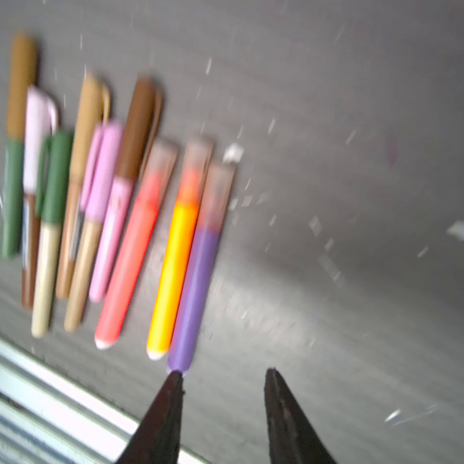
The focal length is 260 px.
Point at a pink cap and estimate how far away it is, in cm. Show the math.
Location: (107, 134)
Edges: (89, 219), (110, 121)
Apparent size = sqrt((110 - 89)**2 + (219 - 121)**2) = 100 px
Real size ~ 5.9 cm
Distance from the camera = focal length * real size / apparent size = 260 * 5.9 / 100 = 15.3 cm
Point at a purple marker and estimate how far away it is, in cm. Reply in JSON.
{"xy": [220, 173], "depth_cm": 15.6}
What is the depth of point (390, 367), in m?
0.161
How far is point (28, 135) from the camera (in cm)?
16.5
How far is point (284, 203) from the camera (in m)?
0.158
